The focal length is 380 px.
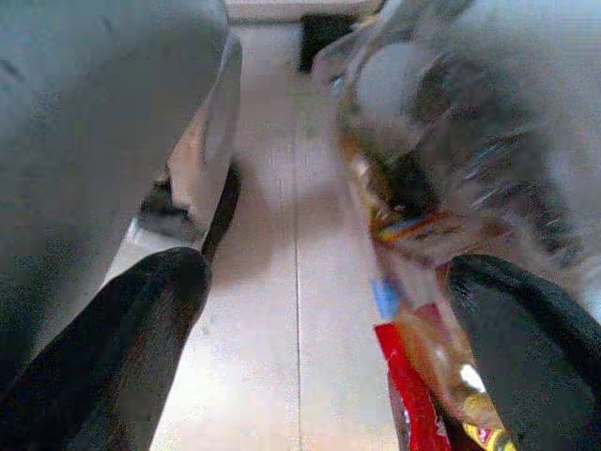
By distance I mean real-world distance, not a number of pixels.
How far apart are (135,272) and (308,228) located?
0.473 metres

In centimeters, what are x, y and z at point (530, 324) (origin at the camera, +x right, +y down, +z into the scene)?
(4.3, 1.9, 7.0)

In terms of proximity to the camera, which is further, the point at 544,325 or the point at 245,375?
the point at 245,375

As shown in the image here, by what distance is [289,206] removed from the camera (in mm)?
548

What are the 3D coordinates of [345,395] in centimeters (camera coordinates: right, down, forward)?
(6.5, 25.3, 55.4)

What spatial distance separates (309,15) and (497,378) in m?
0.535

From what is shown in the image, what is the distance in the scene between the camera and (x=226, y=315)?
0.543 metres

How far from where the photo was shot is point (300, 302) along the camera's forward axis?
545mm

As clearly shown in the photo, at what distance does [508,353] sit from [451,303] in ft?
0.083

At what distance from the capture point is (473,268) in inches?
3.51

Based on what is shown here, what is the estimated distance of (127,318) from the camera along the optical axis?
6.5 cm

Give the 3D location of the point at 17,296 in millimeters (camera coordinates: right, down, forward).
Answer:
(-55, 14, 73)

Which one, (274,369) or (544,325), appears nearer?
(544,325)

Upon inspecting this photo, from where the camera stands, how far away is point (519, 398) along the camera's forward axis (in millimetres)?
76

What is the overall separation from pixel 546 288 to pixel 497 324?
0.013 meters

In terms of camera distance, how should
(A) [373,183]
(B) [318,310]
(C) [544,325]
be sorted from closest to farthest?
(C) [544,325]
(A) [373,183]
(B) [318,310]

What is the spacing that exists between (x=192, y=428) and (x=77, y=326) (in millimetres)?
583

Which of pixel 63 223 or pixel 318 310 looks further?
pixel 318 310

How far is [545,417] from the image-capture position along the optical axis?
69 millimetres

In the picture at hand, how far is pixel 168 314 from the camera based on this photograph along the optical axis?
7.8cm

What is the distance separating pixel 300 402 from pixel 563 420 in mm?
544

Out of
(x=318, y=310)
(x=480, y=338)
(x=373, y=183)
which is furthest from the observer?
(x=318, y=310)

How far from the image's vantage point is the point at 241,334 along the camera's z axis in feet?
1.788
